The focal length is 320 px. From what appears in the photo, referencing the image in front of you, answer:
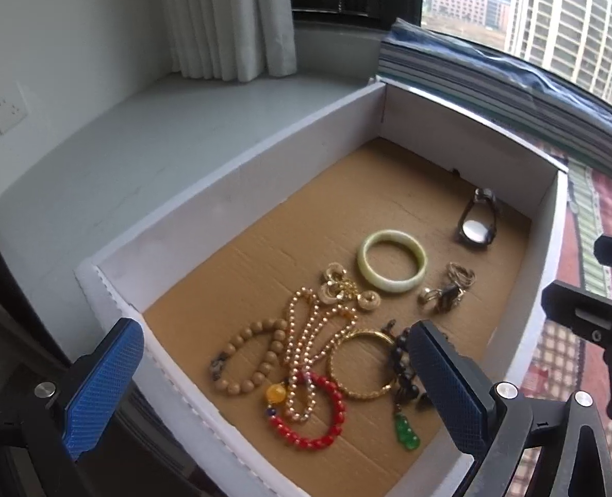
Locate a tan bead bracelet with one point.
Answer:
(251, 354)

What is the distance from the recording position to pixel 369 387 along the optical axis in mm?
259

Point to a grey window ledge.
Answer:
[153, 122]

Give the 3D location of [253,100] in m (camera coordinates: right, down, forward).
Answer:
(-0.108, -0.315, 0.622)

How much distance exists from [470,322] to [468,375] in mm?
254

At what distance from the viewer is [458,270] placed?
331mm

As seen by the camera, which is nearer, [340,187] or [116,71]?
[340,187]

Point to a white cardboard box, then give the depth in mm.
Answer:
(225,179), 294 mm

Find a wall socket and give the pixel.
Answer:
[7, 109]

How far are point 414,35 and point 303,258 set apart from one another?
0.586 metres

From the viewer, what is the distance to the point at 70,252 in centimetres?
36.4

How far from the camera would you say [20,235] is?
1.271ft

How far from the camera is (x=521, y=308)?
234 mm

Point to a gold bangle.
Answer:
(362, 364)

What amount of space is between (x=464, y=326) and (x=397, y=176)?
0.771ft

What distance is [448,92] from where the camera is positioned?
1.876 ft

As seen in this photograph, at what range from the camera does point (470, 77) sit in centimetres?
53.0

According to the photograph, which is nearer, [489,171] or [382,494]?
[382,494]

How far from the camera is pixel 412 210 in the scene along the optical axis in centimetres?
39.4

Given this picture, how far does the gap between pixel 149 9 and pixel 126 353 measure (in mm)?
915

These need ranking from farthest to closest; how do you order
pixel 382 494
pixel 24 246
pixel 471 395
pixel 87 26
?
1. pixel 87 26
2. pixel 24 246
3. pixel 382 494
4. pixel 471 395

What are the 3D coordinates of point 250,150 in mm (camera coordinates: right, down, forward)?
(-56, -100, 312)

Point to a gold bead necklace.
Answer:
[308, 328]
